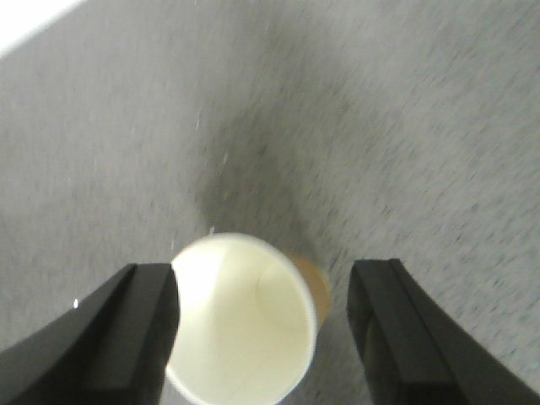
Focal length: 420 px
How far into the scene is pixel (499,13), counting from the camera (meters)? I'd say 0.320 m.
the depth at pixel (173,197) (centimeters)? 39.5 cm or so.
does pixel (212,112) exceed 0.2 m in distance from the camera Yes.
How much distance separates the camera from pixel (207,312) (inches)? I'd say 9.8 in.
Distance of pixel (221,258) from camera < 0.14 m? No.
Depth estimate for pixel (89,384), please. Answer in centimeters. About 7.0 cm.
